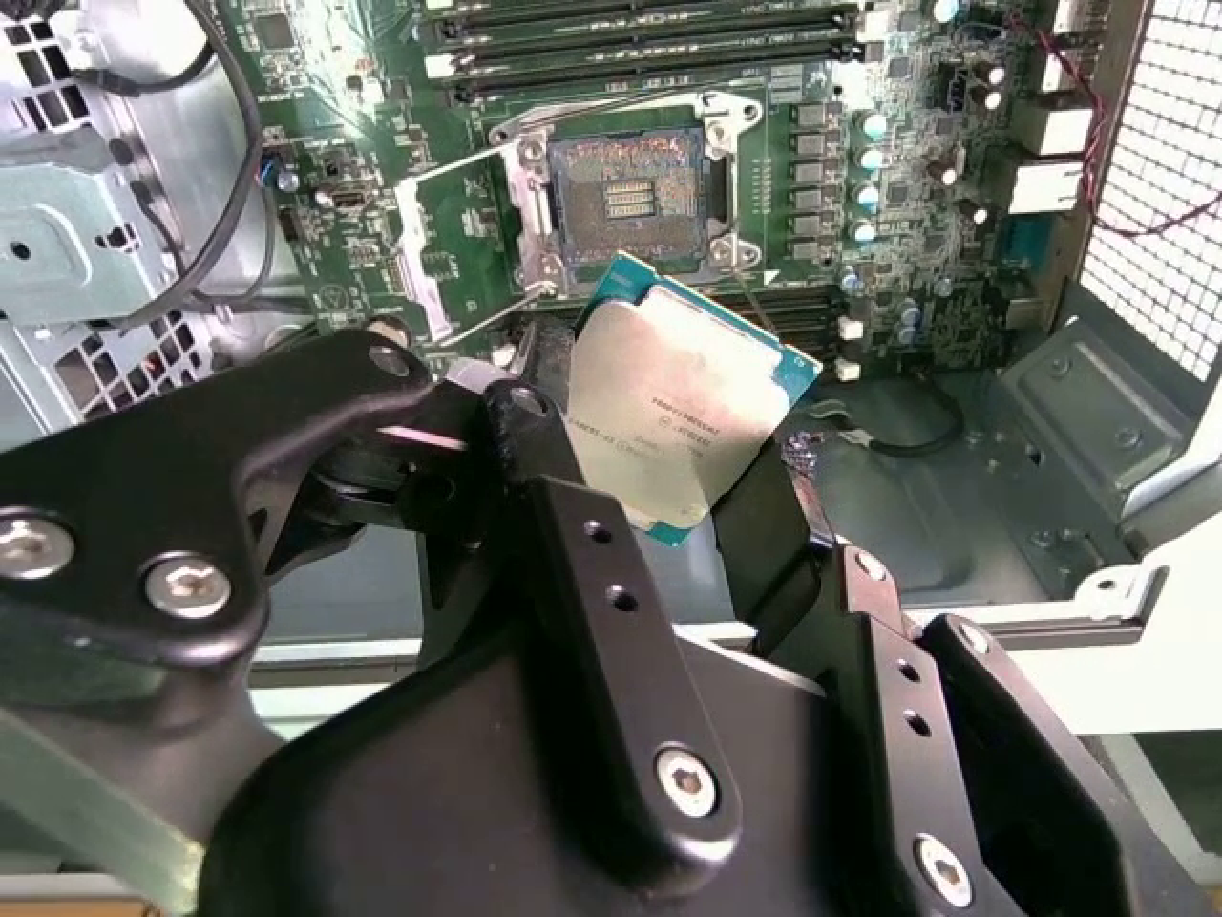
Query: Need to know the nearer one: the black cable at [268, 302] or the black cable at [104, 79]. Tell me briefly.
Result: The black cable at [104, 79] is nearer the lens.
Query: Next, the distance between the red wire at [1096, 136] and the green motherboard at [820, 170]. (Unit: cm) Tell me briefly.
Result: Best guess: 9.2 cm.
